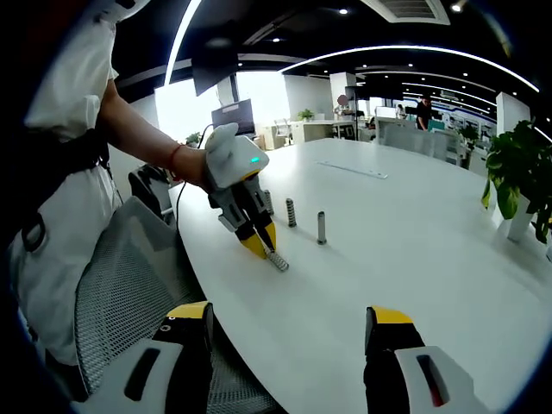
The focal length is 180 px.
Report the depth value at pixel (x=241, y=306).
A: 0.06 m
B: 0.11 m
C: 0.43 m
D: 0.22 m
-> D
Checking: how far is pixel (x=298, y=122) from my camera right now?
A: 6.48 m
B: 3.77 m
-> B
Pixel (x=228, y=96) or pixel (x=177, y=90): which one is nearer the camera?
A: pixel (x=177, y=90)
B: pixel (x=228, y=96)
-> A
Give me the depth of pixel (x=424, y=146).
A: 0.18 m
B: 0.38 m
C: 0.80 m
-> C
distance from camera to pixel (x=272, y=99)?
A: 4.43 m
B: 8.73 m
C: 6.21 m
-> A
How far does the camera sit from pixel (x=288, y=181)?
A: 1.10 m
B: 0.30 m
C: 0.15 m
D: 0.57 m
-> D
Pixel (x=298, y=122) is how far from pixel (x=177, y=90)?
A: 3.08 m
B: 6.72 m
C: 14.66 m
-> A
